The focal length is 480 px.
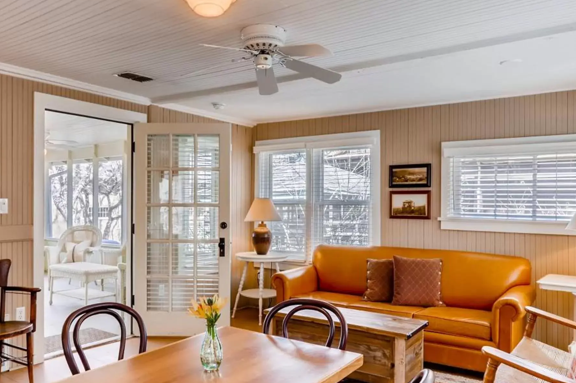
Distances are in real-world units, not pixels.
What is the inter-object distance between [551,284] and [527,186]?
105 centimetres

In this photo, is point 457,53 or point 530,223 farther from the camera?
point 530,223

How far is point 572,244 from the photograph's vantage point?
4404 millimetres

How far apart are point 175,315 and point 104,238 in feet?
10.5

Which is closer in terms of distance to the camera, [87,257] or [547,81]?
[547,81]

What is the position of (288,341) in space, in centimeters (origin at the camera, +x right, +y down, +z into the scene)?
(0, 67, 214)

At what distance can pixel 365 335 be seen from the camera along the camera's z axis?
3341 mm

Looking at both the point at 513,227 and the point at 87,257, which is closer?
the point at 513,227

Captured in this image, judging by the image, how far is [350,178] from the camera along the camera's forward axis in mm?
5611

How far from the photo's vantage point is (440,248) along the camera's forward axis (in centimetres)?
499

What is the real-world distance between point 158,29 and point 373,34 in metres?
1.34

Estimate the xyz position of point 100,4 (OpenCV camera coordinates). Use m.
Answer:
(-1.02, -1.01, 2.58)

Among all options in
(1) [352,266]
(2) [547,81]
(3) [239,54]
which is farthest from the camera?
(1) [352,266]

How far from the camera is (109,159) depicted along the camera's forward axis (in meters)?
7.24

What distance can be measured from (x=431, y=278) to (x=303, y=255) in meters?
1.77

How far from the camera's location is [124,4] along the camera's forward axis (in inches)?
102

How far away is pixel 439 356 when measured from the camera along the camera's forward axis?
3924mm

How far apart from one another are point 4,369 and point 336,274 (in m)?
3.16

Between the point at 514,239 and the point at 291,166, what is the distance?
2.59 metres

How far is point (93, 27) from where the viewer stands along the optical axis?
2914mm

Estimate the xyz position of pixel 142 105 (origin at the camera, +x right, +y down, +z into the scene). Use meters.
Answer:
(-1.51, -0.88, 4.93)

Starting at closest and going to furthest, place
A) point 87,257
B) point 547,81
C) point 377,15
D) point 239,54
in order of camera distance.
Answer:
point 377,15 < point 239,54 < point 547,81 < point 87,257

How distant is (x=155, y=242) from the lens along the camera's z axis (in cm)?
474
